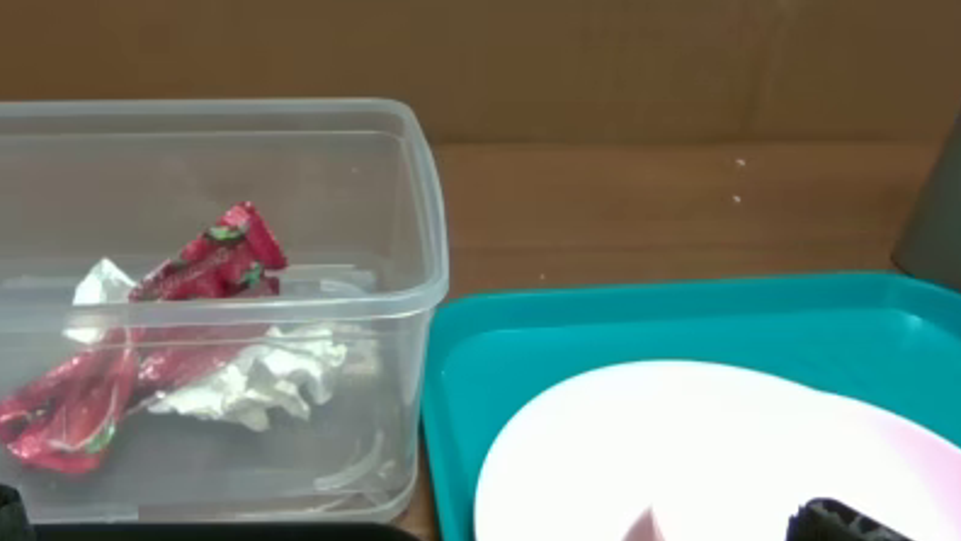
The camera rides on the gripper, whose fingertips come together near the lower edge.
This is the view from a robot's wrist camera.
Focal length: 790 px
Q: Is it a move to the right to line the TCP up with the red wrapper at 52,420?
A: No.
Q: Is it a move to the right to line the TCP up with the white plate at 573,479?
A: Yes.
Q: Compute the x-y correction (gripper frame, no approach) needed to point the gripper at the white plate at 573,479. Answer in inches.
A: 2.5in to the right / 5.5in down.
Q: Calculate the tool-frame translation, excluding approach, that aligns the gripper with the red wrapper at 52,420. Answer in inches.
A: 4.9in to the left / 3.9in down.
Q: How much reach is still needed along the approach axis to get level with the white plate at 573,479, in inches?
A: Approximately 6.4in.
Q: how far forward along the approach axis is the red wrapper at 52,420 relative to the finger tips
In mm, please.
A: Approximately 146mm.
